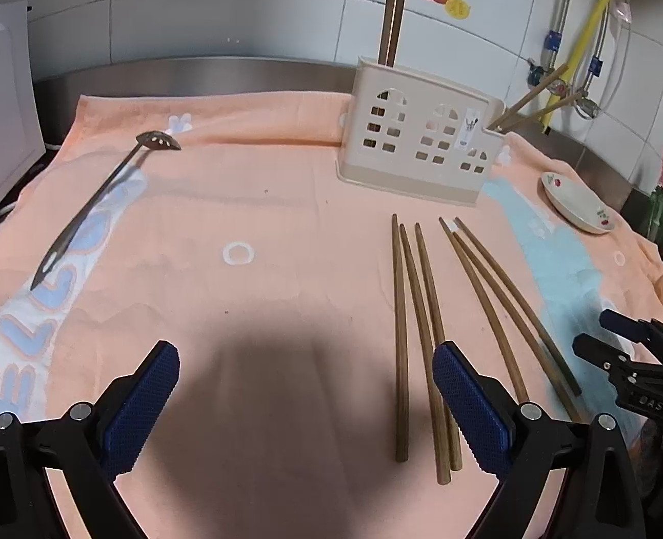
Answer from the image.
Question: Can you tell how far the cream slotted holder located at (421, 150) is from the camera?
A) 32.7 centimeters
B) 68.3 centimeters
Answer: A) 32.7 centimeters

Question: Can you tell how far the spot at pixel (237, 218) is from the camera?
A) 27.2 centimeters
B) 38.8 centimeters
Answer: A) 27.2 centimeters

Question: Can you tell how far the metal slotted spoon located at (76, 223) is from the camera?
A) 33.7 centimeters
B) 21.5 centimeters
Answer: B) 21.5 centimeters

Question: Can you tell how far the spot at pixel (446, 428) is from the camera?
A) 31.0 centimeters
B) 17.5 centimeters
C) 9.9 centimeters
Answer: B) 17.5 centimeters

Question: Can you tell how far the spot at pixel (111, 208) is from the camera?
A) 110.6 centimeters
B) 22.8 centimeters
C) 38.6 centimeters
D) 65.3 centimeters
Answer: B) 22.8 centimeters

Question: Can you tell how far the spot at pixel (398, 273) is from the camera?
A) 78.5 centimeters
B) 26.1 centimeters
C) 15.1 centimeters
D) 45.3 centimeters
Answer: B) 26.1 centimeters

